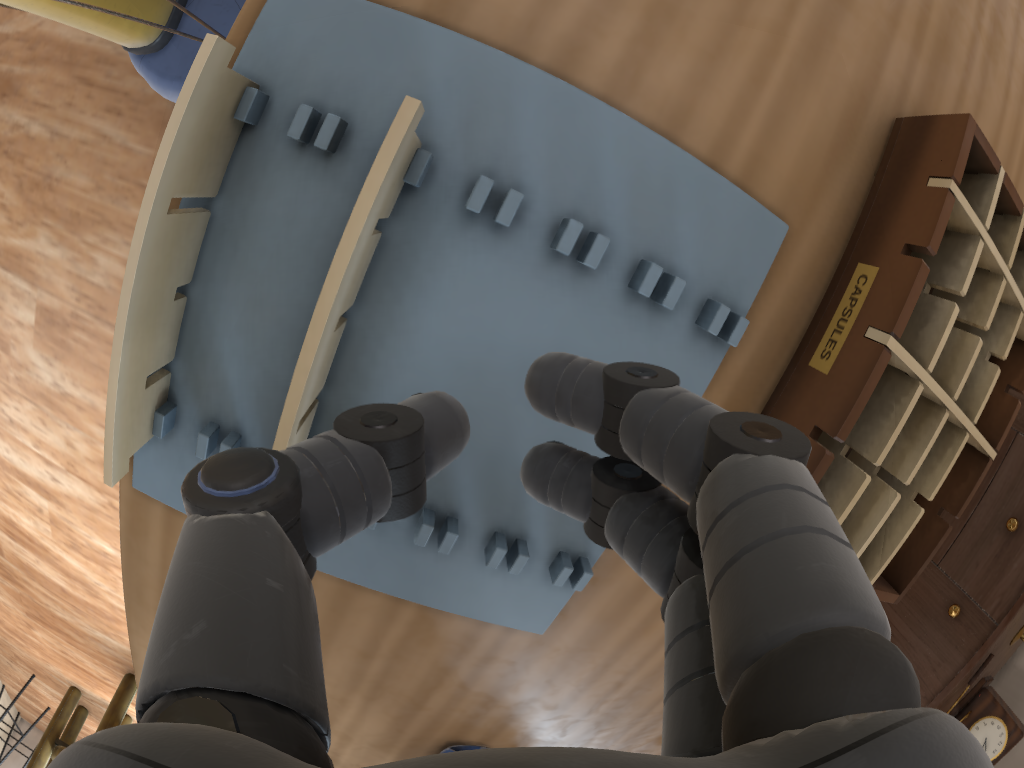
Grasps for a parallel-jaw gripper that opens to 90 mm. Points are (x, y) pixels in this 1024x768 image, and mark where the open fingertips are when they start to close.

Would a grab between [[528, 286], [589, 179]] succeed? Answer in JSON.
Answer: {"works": true}

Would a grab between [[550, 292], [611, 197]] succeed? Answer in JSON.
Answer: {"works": false, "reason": "blocked"}

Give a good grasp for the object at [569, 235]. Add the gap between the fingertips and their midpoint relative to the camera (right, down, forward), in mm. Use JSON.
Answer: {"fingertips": [[537, 284], [585, 184]], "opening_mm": 53, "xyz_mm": [23, -70, 220]}

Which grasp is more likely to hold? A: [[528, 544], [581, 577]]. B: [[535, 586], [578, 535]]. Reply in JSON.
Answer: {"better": "B", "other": "blocked"}

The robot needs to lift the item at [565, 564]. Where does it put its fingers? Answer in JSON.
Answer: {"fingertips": [[541, 584], [577, 540]]}

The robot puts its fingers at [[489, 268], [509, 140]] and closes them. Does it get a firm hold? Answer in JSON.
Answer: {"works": false, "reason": "blocked"}

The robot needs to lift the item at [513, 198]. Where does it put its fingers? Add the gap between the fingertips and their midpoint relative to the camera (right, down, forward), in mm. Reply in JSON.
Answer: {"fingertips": [[496, 239], [517, 174]], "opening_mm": 32, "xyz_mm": [-2, -81, 213]}

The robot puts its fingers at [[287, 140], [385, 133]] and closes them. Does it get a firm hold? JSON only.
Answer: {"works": false, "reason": "blocked"}

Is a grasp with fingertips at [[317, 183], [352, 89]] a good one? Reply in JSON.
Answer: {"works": true}

